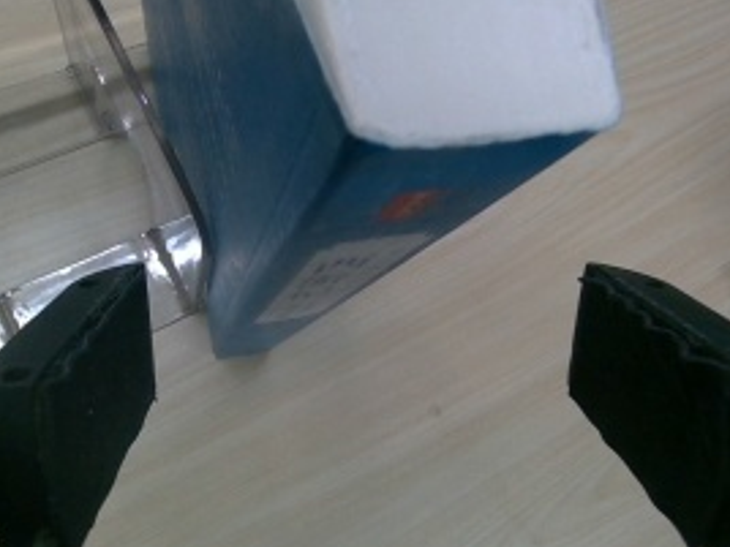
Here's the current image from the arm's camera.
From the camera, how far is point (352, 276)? 12.0 centimeters from the camera.
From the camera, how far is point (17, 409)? 6.1 centimeters from the camera.
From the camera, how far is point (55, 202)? 27.1 centimeters from the camera.
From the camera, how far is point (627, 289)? 9.1 centimeters from the camera.
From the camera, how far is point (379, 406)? 30.0 centimeters from the camera.
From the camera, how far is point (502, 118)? 5.9 centimeters from the camera.
